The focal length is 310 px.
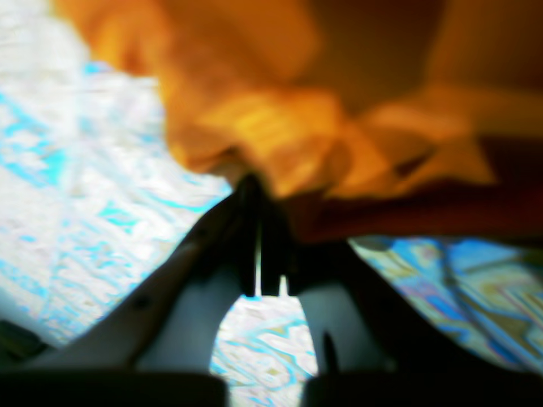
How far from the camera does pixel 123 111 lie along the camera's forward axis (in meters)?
0.15

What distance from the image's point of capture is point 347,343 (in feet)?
0.22

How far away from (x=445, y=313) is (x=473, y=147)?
100 mm

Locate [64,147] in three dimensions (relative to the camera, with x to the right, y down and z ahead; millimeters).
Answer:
(-132, -36, 195)

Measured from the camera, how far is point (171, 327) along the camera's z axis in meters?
0.06

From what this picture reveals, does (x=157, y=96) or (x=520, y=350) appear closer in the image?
(x=157, y=96)

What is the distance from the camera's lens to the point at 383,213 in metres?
0.12

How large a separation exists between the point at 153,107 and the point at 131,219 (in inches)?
4.28

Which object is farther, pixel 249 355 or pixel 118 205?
pixel 249 355

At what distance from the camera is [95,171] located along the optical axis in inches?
7.88

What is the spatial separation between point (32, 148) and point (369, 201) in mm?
228

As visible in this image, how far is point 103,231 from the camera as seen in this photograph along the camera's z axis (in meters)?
0.26

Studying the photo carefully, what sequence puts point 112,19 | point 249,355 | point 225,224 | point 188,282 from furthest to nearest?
point 249,355 → point 112,19 → point 225,224 → point 188,282

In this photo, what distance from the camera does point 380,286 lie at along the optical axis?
0.225 feet

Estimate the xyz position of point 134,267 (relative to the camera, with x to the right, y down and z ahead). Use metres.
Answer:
(-0.125, 0.058, 0.280)

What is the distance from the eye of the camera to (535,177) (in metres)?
0.10

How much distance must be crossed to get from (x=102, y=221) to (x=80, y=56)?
0.458ft

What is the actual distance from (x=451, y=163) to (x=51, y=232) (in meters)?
0.35

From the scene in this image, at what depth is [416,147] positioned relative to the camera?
10.2cm

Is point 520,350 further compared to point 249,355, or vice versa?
point 249,355

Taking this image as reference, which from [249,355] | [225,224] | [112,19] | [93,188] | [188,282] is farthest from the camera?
[249,355]

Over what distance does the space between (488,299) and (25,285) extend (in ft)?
2.11

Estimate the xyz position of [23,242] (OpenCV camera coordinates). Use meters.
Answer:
(-0.298, 0.047, 0.366)
